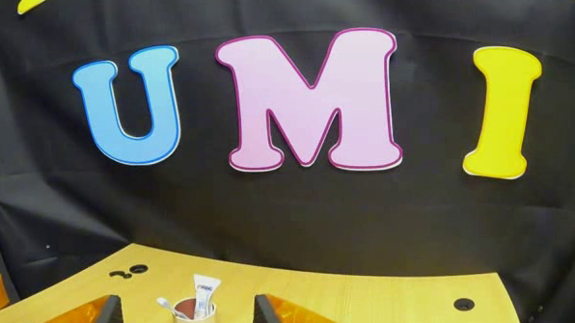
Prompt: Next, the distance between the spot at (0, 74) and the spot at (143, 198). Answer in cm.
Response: approximately 69.0 centimeters

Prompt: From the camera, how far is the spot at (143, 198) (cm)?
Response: approximately 76.6 centimeters

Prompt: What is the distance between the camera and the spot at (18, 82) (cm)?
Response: approximately 64.9 centimeters

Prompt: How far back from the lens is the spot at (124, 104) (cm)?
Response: approximately 65.2 centimeters

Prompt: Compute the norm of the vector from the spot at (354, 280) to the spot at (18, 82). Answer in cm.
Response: approximately 115.7 centimeters

